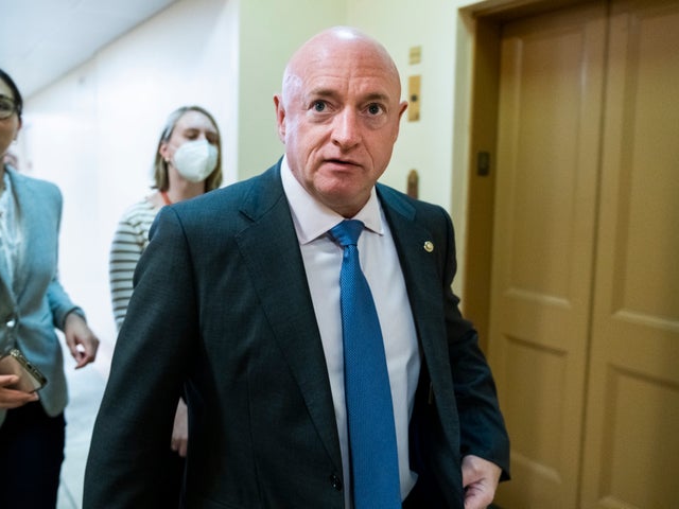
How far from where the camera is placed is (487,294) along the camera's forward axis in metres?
2.38

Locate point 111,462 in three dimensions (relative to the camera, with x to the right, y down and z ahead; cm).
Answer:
(-34, 31, 86)

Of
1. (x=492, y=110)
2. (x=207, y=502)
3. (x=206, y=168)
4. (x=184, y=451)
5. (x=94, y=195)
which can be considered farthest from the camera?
(x=94, y=195)

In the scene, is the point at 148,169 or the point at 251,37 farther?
the point at 148,169

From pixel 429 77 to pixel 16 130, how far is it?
1480mm

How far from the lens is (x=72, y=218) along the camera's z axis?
5874mm

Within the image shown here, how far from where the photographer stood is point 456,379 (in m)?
1.20

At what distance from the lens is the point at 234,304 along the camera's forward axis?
894 mm

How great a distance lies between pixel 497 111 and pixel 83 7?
8.60 feet

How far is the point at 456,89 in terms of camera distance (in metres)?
2.18

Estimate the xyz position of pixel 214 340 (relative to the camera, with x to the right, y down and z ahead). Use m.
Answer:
(-0.19, 0.13, 0.89)

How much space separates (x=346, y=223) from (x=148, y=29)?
3253 mm

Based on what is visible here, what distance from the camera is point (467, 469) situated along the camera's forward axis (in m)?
1.08

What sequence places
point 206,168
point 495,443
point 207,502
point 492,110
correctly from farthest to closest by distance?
point 492,110, point 206,168, point 495,443, point 207,502

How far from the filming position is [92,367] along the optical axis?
173 inches

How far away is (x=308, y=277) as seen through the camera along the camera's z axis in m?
0.98

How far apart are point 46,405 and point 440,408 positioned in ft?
3.46

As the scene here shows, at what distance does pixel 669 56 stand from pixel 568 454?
4.66 ft

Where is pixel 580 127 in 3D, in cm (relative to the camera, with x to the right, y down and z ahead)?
(86, -45, 205)

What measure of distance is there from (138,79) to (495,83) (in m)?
2.60

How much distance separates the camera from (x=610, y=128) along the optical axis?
1.97 m

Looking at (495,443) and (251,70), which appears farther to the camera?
(251,70)
